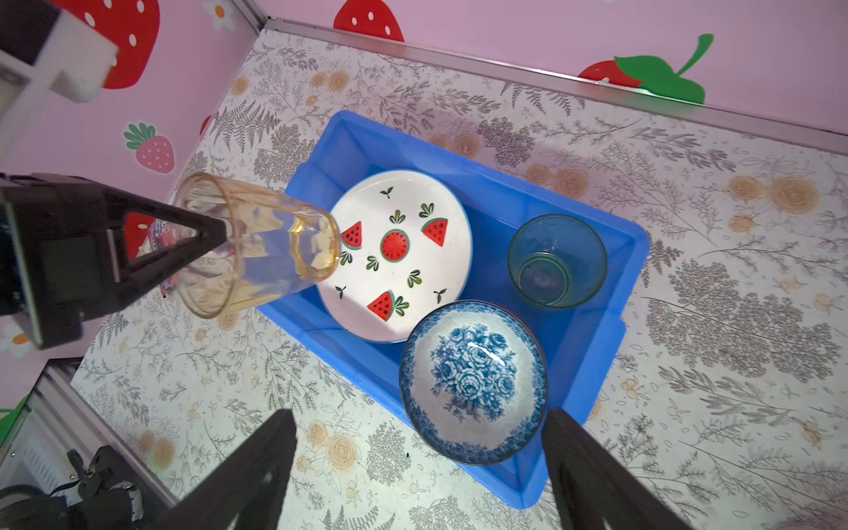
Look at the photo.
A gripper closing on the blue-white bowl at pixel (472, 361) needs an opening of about 0.117m.
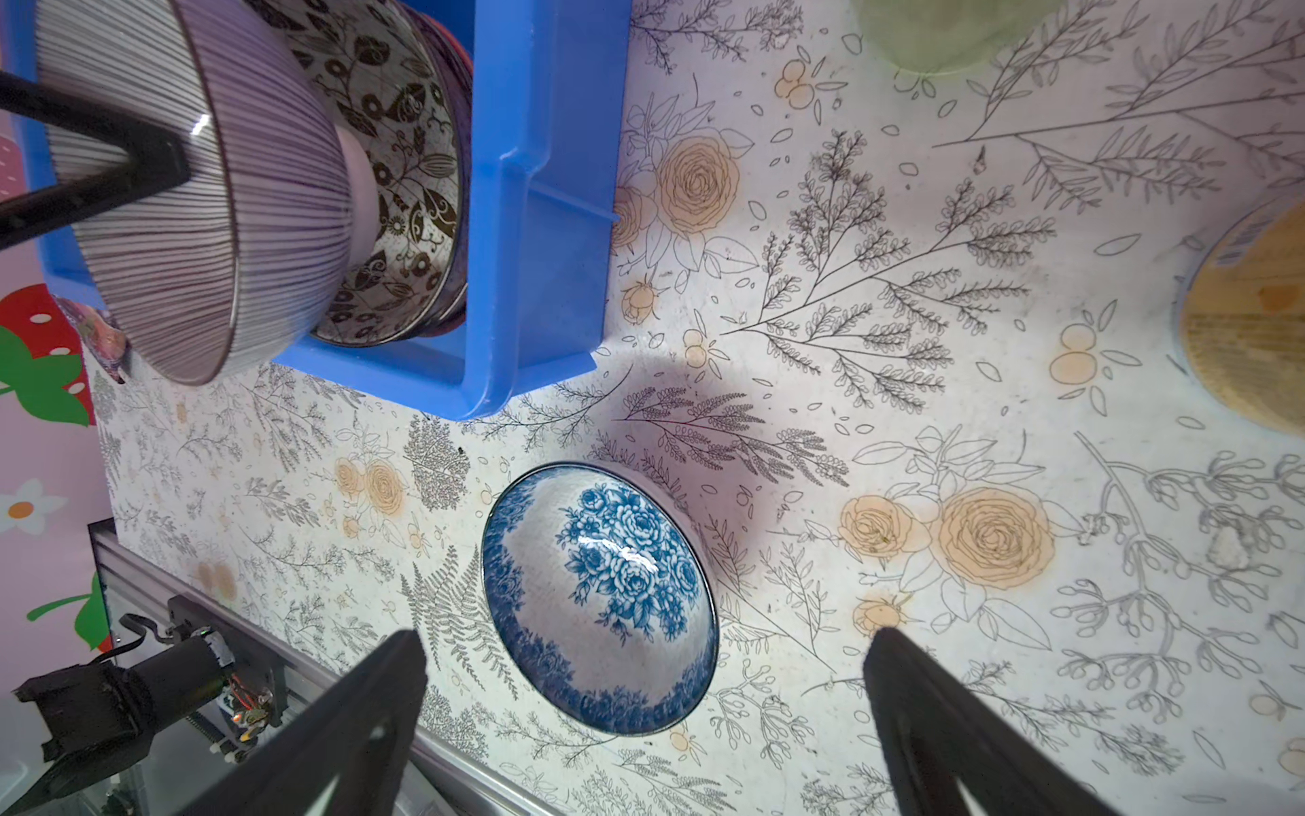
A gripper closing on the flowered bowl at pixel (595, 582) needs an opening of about 0.101m.
